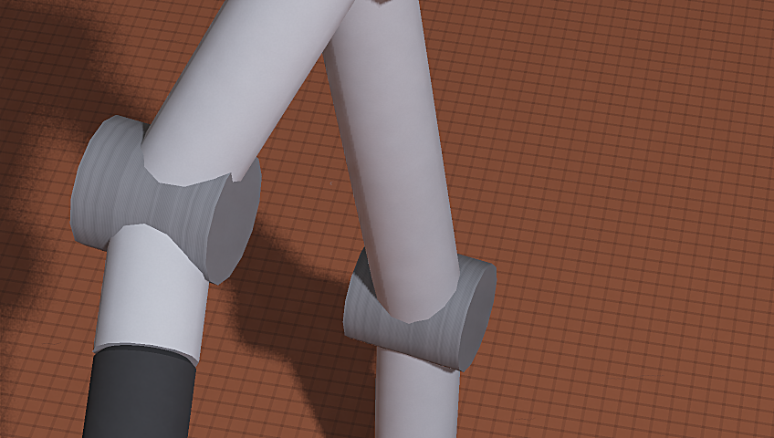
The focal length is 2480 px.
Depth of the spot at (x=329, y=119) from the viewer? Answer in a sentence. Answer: From where the picture was taken, the spot at (x=329, y=119) is about 1.67m away.
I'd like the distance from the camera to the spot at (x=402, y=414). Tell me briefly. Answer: The depth of the spot at (x=402, y=414) is 1.32m.
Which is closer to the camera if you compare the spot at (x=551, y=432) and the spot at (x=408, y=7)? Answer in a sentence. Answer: For the spot at (x=551, y=432) versus the spot at (x=408, y=7), closer to the camera is the spot at (x=408, y=7).
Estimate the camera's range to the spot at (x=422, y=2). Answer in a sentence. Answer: The image puts the spot at (x=422, y=2) at a depth of 1.77m.
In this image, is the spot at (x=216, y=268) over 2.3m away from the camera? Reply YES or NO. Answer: NO.
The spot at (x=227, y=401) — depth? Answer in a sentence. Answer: The distance from the camera to the spot at (x=227, y=401) is 1.49m.
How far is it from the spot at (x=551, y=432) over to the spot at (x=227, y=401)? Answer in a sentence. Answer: A string stretched from the spot at (x=551, y=432) to the spot at (x=227, y=401) would measure 0.20m.
